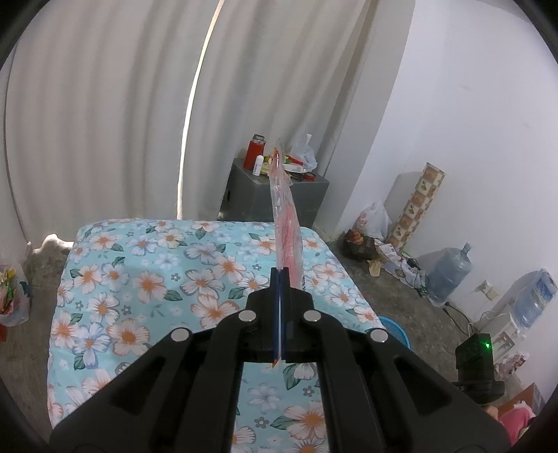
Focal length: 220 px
How far back from the lens is the floral bed located at 140,279? A rough figure will do.
About 0.30 m.

So how far away from us is the grey cabinet located at 250,194 in this picture? A rough figure will do.
About 1.05 m.

Please tell me the depth of point 204,269 as seen from the camera. A rough figure will do.
About 0.37 m.

What is the depth value of point 429,320? A rough figure will do.
About 1.04 m.

between point 309,148 and point 229,96 which is further from camera
Point 309,148.

